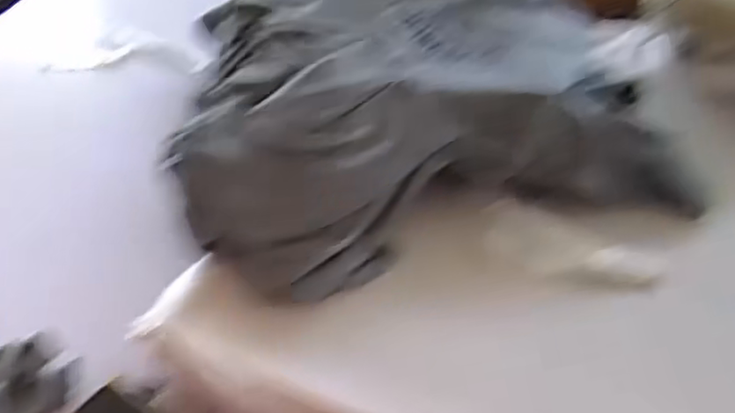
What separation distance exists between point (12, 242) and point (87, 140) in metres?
0.230

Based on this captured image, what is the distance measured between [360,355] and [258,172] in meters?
0.245

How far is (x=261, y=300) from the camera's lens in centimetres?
76.0

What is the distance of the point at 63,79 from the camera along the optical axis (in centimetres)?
123.3

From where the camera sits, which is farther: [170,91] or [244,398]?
[170,91]

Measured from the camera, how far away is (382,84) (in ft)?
2.609

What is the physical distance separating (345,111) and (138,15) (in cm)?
74.0

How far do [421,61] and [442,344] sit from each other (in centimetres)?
34.8

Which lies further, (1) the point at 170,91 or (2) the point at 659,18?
(1) the point at 170,91

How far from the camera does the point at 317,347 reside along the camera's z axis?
776 millimetres

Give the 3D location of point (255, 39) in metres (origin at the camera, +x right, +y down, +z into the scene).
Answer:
(-0.148, -0.221, 0.880)

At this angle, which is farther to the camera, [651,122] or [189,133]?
[651,122]

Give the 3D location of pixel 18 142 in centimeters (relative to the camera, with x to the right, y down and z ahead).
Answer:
(-64.0, -11.7, 121.4)

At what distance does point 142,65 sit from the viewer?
1.271 metres

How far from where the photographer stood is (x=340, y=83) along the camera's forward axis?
0.807m

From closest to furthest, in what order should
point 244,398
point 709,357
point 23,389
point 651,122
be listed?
1. point 244,398
2. point 23,389
3. point 709,357
4. point 651,122

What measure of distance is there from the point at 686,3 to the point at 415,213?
1.948 ft

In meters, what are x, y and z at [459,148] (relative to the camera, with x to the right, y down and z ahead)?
(0.114, -0.073, 0.845)

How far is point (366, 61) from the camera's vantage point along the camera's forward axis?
0.831 m

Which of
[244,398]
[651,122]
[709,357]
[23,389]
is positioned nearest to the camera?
[244,398]

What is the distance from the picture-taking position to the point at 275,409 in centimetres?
66.6

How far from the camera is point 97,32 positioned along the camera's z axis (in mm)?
1273

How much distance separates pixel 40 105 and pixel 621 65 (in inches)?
41.39
